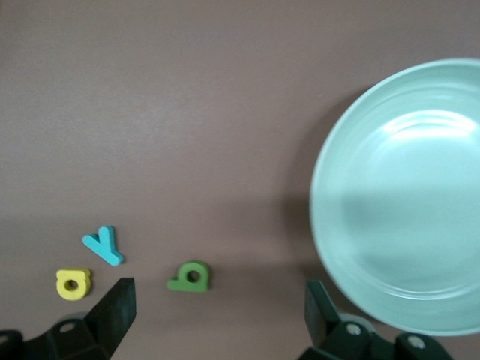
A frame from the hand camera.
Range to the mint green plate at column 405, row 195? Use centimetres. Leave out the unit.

22.6

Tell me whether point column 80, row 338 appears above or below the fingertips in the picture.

below

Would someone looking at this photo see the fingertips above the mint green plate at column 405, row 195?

no

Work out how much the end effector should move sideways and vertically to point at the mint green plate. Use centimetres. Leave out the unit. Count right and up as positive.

(14.0, 4.1)

